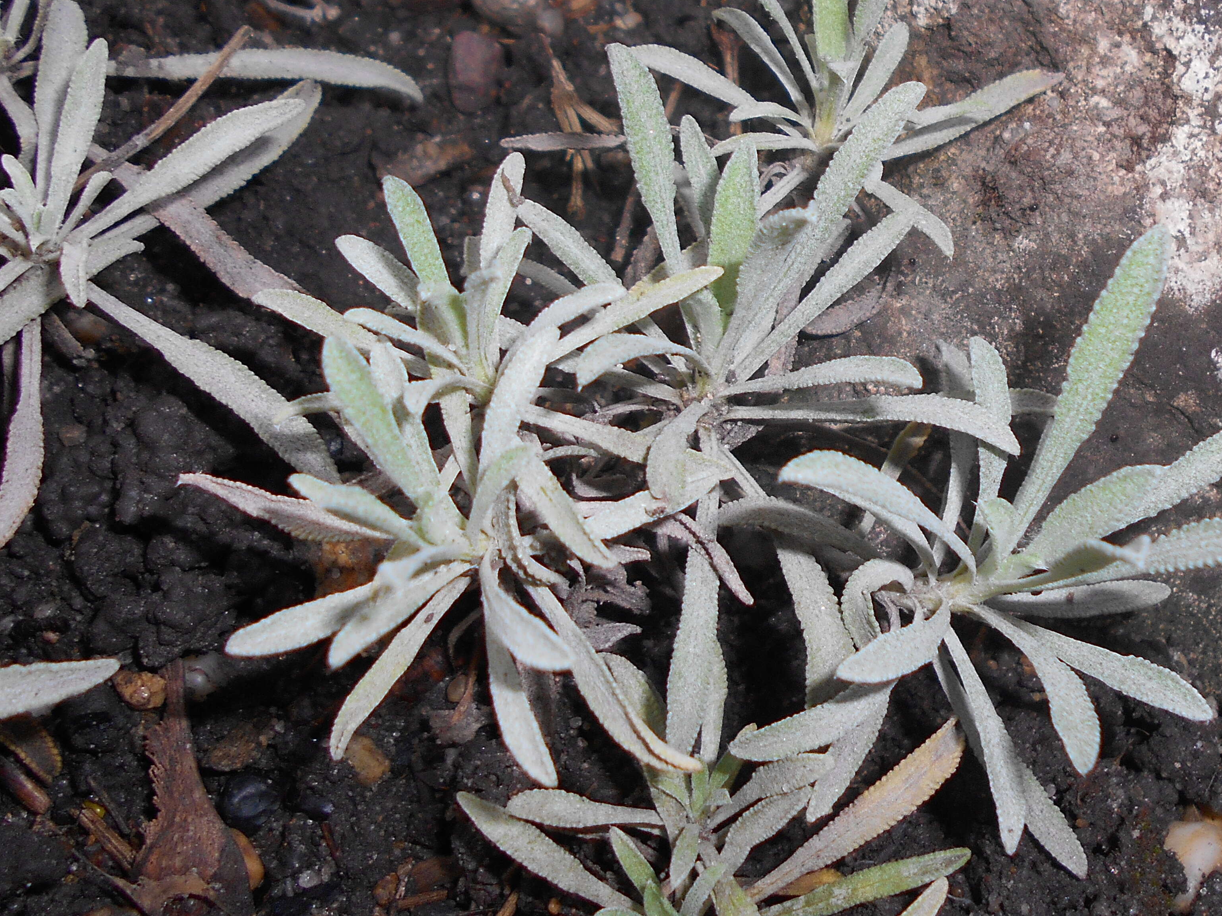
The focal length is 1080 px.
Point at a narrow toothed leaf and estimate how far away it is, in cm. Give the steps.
Pixel: (277, 67)
Edges: (115, 64), (415, 82)
Apparent span = sqrt((415 - 115)**2 + (82 - 64)**2) = 301 px
Real span ~ 3.8 cm
Depth = focal length * real span / apparent span = 1080 * 3.8 / 301 = 13.6 cm
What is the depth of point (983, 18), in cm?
12.8
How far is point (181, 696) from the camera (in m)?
0.12
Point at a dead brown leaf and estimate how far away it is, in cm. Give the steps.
Pixel: (873, 810)
Edges: (753, 900), (961, 741)
Apparent span = sqrt((961 - 753)**2 + (900 - 741)**2) = 262 px
Real span ~ 2.6 cm
Depth = focal length * real span / apparent span = 1080 * 2.6 / 262 = 10.7 cm
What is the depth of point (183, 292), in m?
0.13
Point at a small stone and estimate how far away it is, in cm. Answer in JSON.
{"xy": [511, 0], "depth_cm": 15.4}
